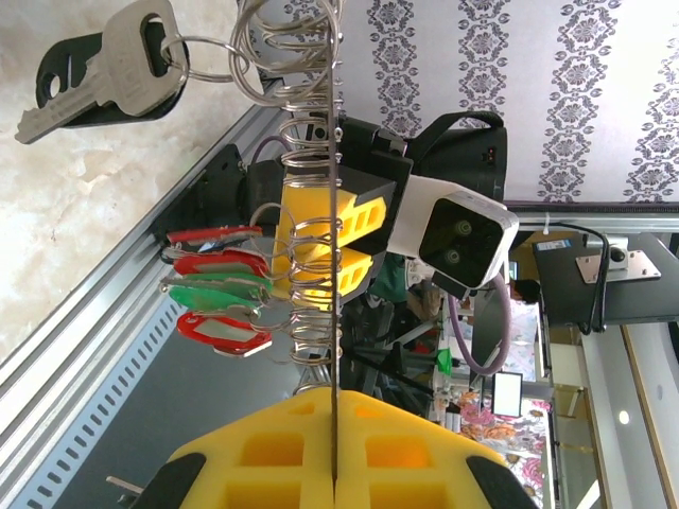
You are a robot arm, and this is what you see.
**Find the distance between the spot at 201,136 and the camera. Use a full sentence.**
The spot at 201,136 lies at roughly 0.539 meters from the camera.

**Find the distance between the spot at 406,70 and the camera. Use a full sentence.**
The depth of the spot at 406,70 is 0.674 meters.

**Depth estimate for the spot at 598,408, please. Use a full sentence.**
In camera coordinates, the spot at 598,408 has a depth of 4.381 meters.

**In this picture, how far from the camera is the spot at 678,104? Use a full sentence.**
The spot at 678,104 is at a depth of 0.599 meters.

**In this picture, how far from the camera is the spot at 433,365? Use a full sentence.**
The spot at 433,365 lies at roughly 3.446 meters from the camera.

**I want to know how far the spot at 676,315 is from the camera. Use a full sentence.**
The camera sees the spot at 676,315 at a depth of 0.631 meters.

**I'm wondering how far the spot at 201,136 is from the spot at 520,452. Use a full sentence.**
The spot at 201,136 lies at a distance from the spot at 520,452 of about 4.128 meters.

